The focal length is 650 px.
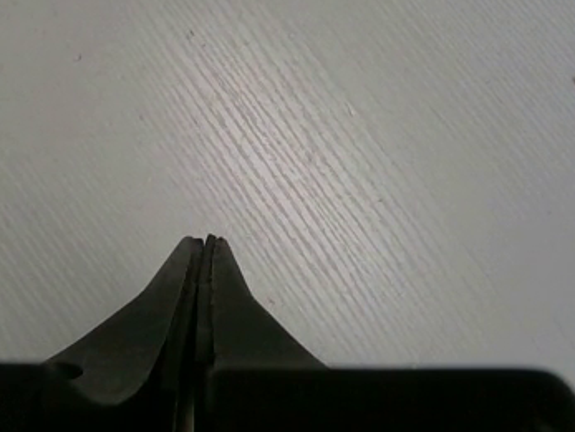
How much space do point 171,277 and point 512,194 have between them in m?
0.234

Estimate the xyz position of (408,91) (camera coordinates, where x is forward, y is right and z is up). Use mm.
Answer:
(311, 57, 59)

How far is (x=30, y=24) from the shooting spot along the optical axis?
29.2 cm

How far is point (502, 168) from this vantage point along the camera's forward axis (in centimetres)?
31.3

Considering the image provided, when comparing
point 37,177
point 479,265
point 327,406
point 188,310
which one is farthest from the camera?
point 479,265

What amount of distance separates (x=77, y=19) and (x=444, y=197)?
192 mm

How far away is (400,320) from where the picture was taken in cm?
30.0

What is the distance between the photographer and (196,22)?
0.990 feet

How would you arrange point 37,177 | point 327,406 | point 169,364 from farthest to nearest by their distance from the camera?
point 37,177
point 169,364
point 327,406

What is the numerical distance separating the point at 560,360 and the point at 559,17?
0.163 m

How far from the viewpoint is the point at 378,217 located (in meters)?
0.303

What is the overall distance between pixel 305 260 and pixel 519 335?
0.103m

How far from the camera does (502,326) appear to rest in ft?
1.003

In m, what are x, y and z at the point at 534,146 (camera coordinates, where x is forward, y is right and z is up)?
(0.315, 0.116, 0.033)

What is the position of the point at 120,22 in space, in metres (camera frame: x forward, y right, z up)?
(0.297, -0.079, 0.092)

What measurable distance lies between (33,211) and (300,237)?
122 mm

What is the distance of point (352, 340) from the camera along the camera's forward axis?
0.974 ft

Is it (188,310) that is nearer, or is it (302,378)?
(302,378)

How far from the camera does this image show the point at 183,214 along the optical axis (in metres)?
0.293

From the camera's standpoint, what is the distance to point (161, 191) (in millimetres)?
293

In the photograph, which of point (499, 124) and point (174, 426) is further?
point (499, 124)

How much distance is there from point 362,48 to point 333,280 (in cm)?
11.0
